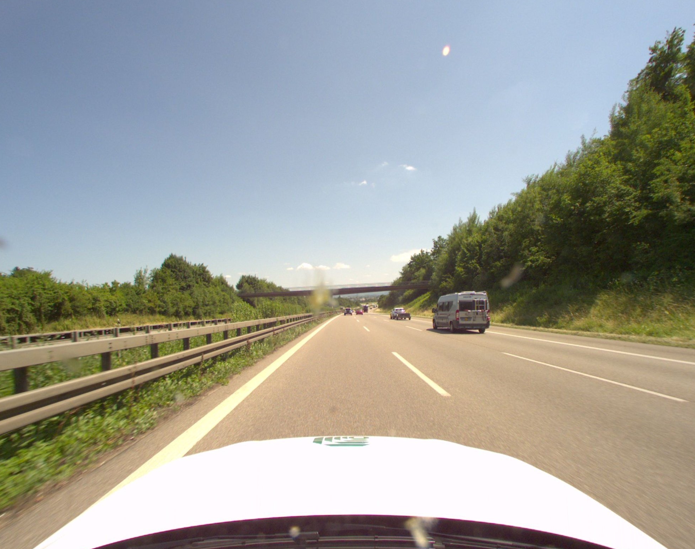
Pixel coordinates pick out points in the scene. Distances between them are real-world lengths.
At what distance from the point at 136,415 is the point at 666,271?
29.4 metres

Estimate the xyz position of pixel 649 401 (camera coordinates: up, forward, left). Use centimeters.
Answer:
(-198, 540, -473)

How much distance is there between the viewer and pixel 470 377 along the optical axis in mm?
7194

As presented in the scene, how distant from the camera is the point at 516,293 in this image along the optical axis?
122 feet

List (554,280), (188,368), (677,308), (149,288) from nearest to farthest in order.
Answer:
(188,368)
(677,308)
(554,280)
(149,288)

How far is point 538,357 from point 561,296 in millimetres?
22357

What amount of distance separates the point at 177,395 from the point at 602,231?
99.4ft

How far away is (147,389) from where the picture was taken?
548cm

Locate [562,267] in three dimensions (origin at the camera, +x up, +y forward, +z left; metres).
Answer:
(0.52, 36.44, -22.09)

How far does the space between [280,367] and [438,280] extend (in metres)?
70.5

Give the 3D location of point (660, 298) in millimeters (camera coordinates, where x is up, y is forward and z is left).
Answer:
(-1421, 19613, -17313)

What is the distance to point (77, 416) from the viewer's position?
154 inches

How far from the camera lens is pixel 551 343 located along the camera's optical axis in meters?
14.1

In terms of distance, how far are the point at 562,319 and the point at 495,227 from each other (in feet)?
123

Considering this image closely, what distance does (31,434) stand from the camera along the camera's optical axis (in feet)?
11.1

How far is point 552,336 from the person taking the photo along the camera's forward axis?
17392mm

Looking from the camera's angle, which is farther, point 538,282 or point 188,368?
point 538,282

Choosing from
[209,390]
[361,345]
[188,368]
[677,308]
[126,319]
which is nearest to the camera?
[209,390]

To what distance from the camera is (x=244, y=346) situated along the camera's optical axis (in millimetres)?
10733

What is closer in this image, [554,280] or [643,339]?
[643,339]

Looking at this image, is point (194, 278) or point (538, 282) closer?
point (538, 282)

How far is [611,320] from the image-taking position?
67.7 ft

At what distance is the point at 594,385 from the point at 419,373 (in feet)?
10.8
